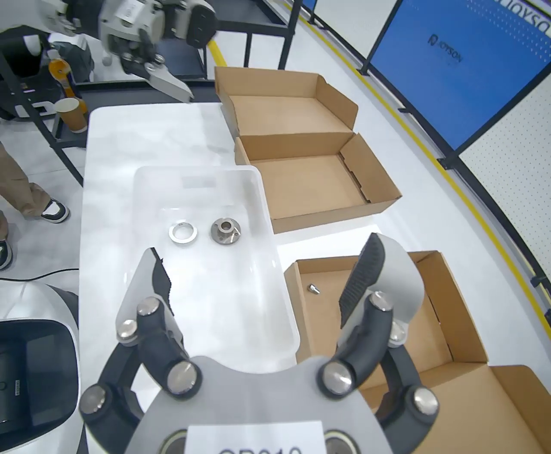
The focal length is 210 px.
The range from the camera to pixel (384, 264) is 7.9 cm.
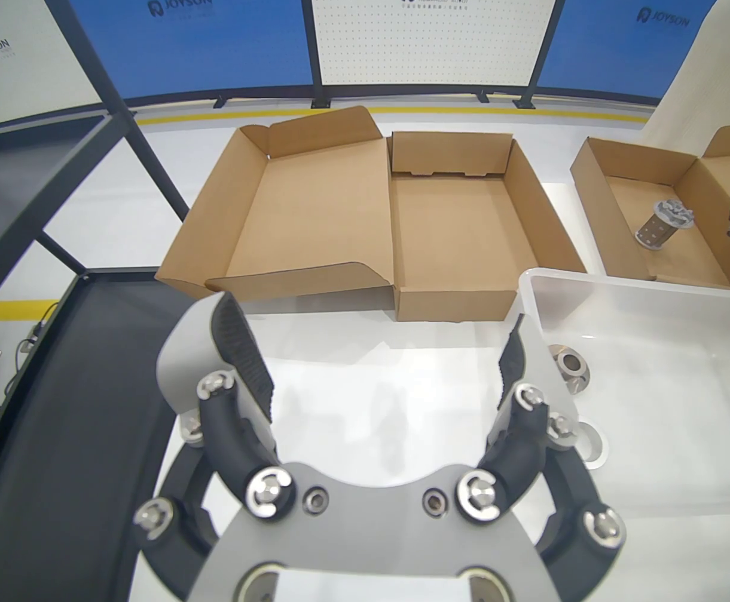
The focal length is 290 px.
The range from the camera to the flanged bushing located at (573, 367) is 31.3 cm.
